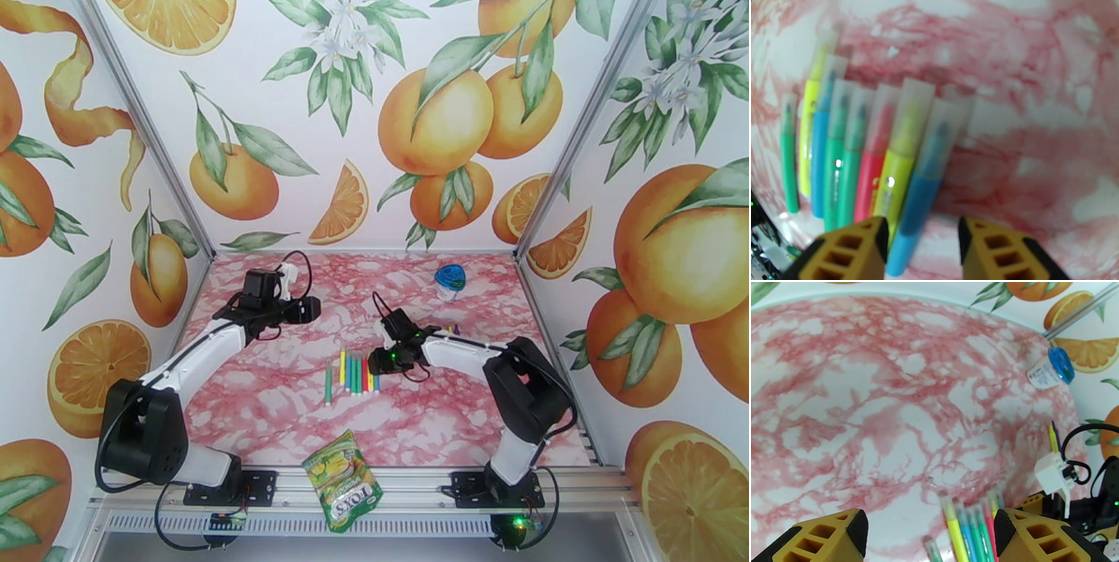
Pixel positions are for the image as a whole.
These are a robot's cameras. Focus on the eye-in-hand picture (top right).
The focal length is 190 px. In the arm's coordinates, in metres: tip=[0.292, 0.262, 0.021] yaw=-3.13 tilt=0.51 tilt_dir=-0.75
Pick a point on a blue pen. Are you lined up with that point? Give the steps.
Blue pen: at (919, 202)
Spot straight below the gripper: (938, 214)
Error right in the picture ~ -0.007 m
Error up in the picture ~ 0.013 m
Picture right, in the arm's axes = (cos(yaw), sin(yaw)) = (cos(-3.13), sin(-3.13)) = (-1.000, -0.012)
Picture up, in the arm's axes = (-sin(yaw), cos(yaw)) = (0.012, -1.000)
Move = error right * picture right + error up * picture up = -0.007 * (-1.000, -0.012) + 0.013 * (0.012, -1.000) = (0.007, -0.013) m
Goal = tip + move = (0.292, 0.262) + (0.007, -0.013) = (0.299, 0.249) m
Length of the move = sqrt(0.007**2 + (-0.013)**2) = 0.015 m
Lined up (within 0.02 m)? 0.015 < 0.02, so yes
